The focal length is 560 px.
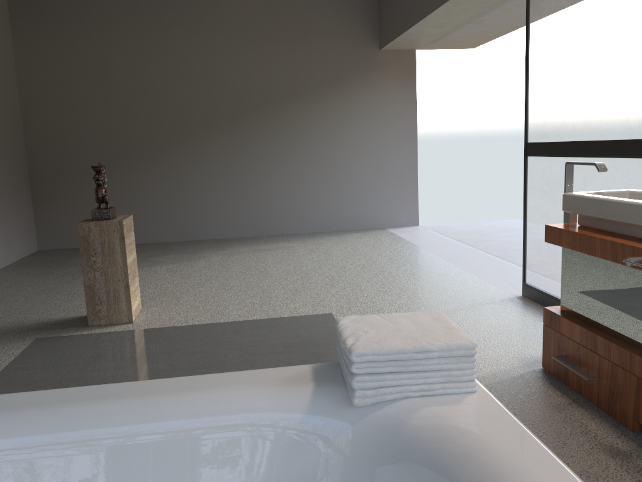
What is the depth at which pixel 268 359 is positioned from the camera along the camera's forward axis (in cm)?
299

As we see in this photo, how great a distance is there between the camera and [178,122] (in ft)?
22.8

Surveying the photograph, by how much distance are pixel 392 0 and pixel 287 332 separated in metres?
4.64

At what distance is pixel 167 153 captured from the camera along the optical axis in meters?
6.99

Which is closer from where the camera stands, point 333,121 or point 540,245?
point 333,121

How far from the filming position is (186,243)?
6.98 meters

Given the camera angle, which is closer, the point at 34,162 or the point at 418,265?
the point at 418,265

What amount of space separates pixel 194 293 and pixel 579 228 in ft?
9.78

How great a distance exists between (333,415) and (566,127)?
16.4ft

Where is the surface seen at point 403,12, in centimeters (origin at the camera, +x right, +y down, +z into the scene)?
(90, -243, 608)

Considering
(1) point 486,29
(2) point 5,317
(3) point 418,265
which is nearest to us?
(2) point 5,317

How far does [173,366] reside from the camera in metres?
2.95

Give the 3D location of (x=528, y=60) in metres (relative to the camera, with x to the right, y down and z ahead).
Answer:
(1.38, -1.17, 3.71)

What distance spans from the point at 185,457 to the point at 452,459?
64cm

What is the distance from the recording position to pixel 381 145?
7366mm

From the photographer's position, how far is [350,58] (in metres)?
7.14

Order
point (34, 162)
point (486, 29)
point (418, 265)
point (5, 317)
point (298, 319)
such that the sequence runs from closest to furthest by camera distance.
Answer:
point (298, 319) < point (5, 317) < point (418, 265) < point (486, 29) < point (34, 162)

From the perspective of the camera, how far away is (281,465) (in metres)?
1.36

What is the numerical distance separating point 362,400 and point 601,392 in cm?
143

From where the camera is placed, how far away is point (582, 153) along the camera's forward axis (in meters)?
3.19

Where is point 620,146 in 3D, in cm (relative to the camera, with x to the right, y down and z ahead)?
(154, -46, 287)

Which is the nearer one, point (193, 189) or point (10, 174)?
point (10, 174)

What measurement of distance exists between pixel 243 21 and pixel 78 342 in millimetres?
4841
